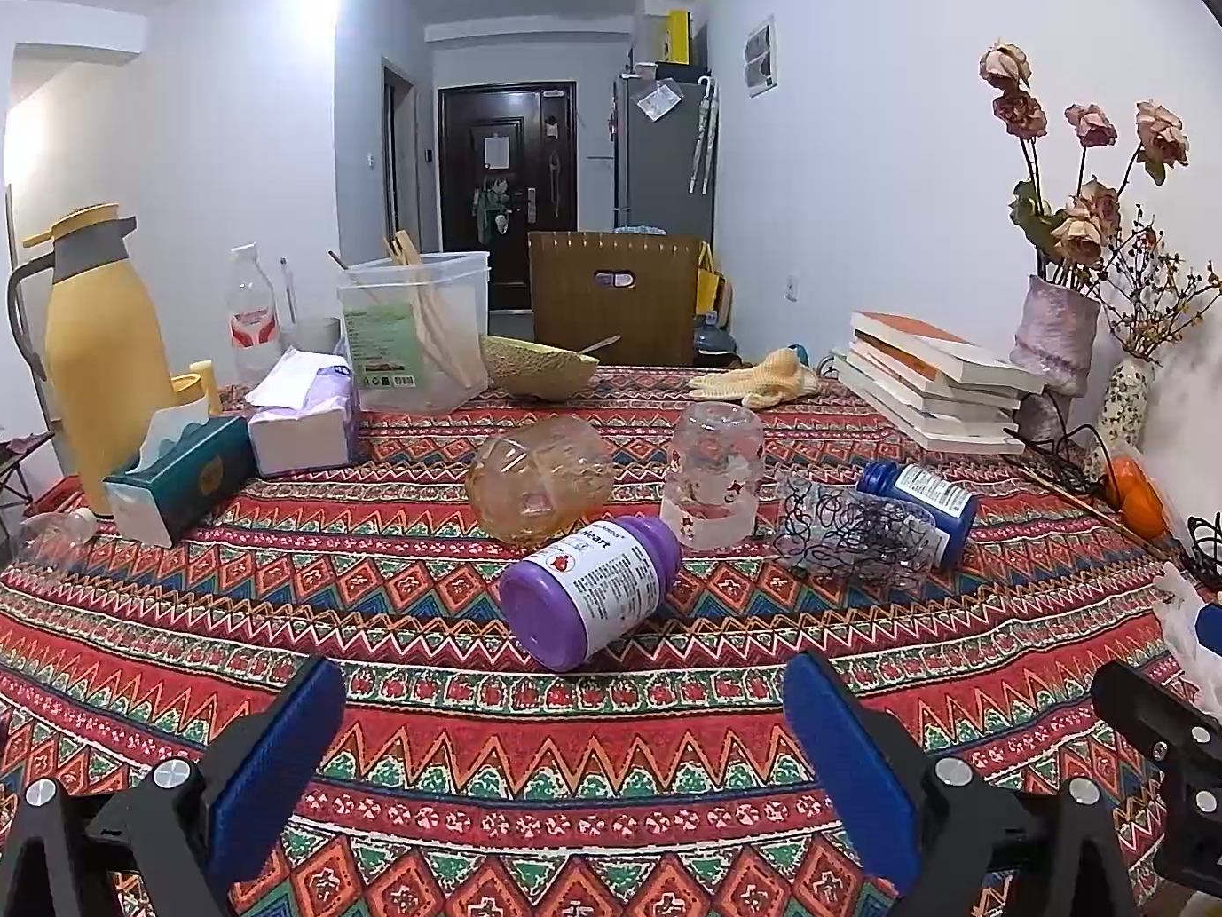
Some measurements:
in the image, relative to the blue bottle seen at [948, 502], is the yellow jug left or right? left
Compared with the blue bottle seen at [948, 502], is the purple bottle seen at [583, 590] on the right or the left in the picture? left
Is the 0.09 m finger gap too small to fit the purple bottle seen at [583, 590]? no
